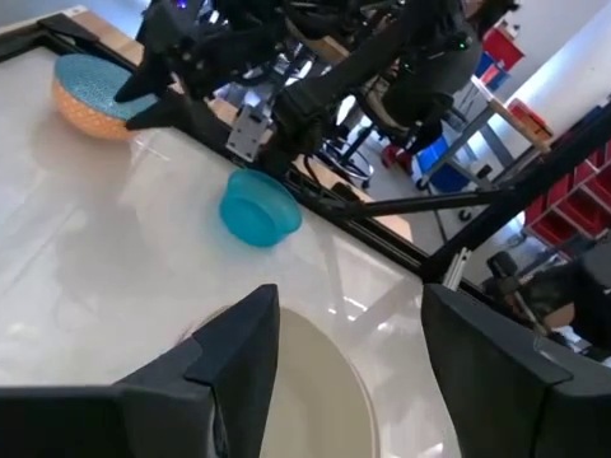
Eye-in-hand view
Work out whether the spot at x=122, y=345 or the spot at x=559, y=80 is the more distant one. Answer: the spot at x=559, y=80
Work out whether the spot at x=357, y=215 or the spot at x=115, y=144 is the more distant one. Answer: the spot at x=357, y=215
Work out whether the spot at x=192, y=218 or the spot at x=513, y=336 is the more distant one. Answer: the spot at x=192, y=218
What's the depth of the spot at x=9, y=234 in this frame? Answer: 359 mm
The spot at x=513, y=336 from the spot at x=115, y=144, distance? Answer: 544 mm
